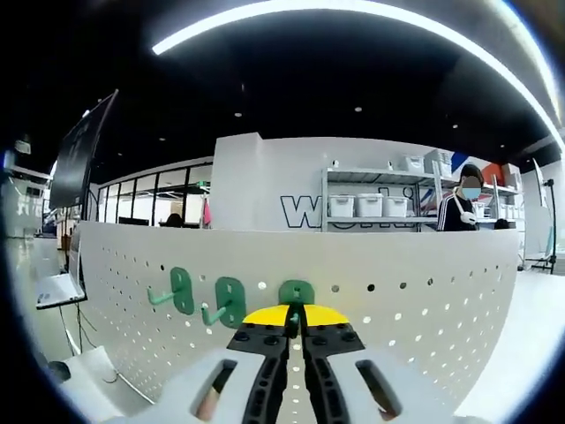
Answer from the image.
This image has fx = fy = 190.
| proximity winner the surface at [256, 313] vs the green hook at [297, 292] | surface at [256, 313] |
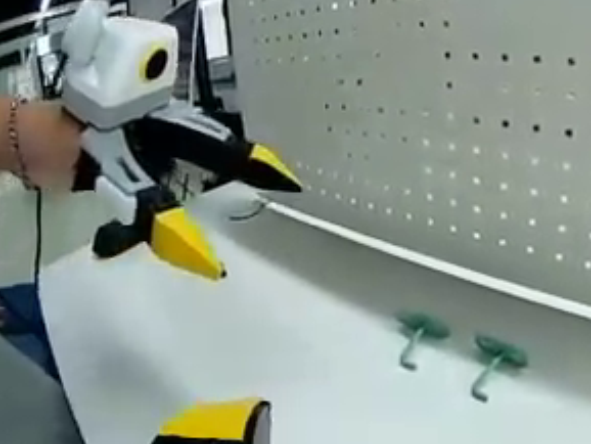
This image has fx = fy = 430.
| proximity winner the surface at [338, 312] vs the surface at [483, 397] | surface at [483, 397] |
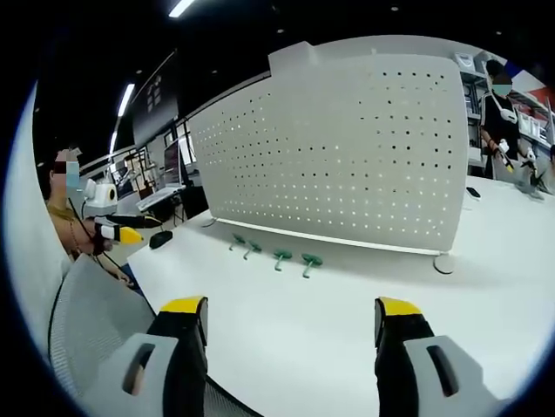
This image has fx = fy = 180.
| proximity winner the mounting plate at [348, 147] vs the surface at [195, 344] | surface at [195, 344] |
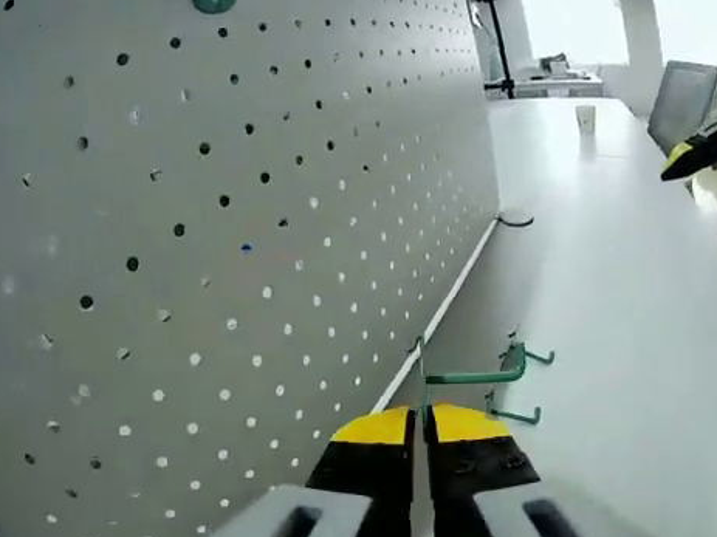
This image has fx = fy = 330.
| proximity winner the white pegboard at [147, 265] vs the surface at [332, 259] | white pegboard at [147, 265] |
